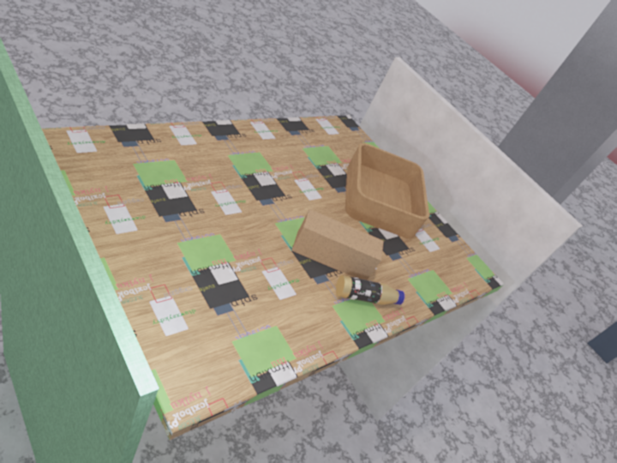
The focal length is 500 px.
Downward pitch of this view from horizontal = 40 degrees
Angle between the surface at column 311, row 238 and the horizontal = 90 degrees
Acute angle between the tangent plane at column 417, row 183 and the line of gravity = 1 degree
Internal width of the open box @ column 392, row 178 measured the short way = 174 mm
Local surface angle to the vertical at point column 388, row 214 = 0 degrees
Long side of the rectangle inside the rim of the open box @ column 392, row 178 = 220 mm
